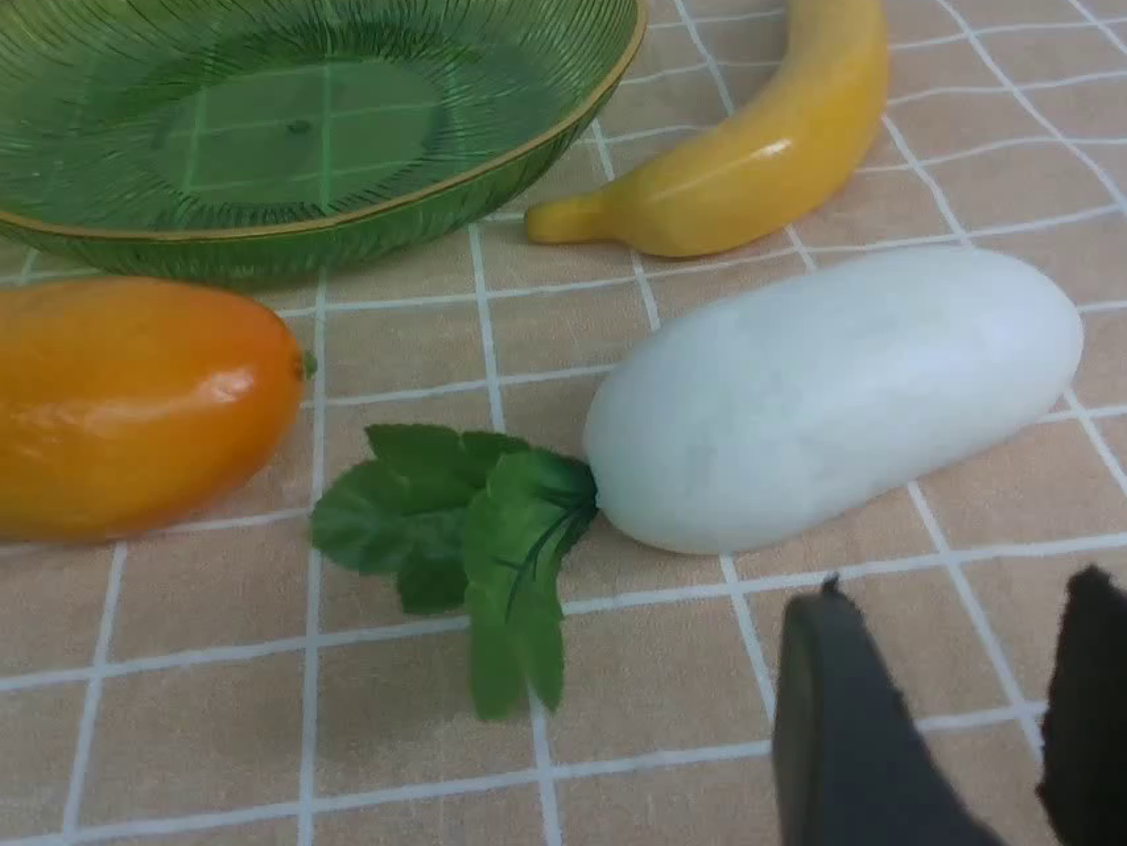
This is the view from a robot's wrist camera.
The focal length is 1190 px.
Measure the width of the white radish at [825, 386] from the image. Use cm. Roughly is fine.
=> 5 centimeters
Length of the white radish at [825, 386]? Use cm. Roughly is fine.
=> 12 centimeters
